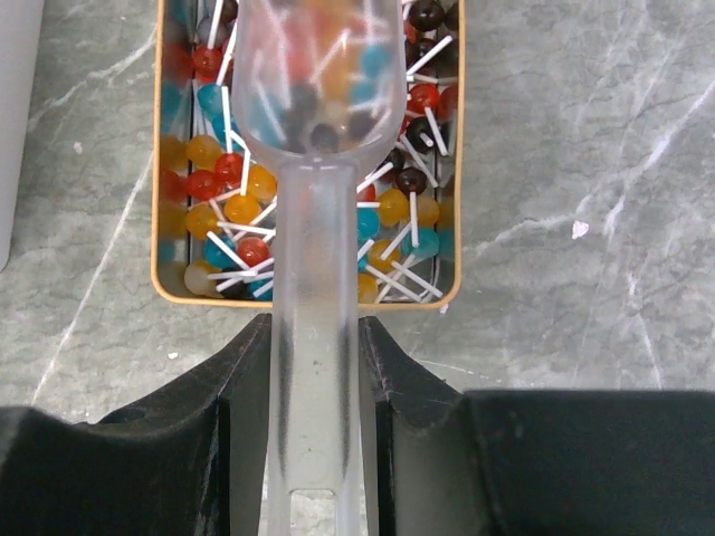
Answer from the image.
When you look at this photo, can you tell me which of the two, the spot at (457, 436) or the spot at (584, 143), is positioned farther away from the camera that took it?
the spot at (584, 143)
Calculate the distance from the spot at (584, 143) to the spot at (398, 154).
9.4 centimetres
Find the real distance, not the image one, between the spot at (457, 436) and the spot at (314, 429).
9.5 centimetres
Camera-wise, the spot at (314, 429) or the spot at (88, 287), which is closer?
the spot at (314, 429)
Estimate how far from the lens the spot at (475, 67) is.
23.5 centimetres
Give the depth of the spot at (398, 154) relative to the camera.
21.7 centimetres
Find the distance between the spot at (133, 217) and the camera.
22.3 centimetres
